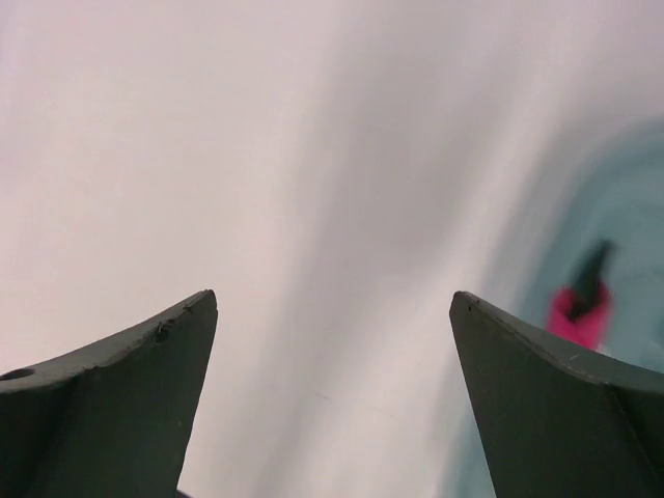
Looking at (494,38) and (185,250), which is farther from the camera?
(185,250)

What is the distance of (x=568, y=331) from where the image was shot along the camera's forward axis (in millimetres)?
310

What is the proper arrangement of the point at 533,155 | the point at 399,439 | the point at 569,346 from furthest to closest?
the point at 399,439
the point at 533,155
the point at 569,346

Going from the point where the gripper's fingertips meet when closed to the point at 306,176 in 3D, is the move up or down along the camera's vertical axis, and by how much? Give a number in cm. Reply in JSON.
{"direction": "up", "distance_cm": 8.6}

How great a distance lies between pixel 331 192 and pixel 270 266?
0.091m

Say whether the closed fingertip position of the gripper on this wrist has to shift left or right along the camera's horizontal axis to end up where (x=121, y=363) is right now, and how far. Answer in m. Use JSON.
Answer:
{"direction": "left", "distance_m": 0.044}

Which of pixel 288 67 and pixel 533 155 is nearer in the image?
pixel 533 155

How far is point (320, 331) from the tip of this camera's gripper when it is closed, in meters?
0.237

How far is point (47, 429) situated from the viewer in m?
0.063

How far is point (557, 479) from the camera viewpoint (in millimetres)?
79

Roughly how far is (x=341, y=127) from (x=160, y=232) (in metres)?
0.212

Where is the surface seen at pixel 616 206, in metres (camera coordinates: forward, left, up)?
(0.319, -0.223, 0.036)

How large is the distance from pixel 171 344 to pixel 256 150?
0.303 metres

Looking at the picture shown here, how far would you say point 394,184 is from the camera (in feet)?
1.178

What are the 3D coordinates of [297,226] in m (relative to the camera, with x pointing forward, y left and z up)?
(0.380, 0.037, 0.023)

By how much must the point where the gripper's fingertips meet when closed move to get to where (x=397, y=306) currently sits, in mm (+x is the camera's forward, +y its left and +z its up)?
(213, -56, -32)

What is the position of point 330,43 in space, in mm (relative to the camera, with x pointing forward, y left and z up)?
(367, 6, 190)

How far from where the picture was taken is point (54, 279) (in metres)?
0.444

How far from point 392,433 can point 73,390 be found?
0.345 meters

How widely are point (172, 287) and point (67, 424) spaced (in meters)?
0.364

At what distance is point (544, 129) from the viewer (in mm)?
330

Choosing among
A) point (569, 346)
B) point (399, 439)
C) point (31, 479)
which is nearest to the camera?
point (31, 479)

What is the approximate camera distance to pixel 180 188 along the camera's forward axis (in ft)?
1.330

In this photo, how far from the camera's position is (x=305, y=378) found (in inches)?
15.14

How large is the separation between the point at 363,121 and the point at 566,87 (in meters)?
0.168

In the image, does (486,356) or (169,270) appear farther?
(169,270)

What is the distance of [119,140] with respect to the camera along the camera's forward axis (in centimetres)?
41.8
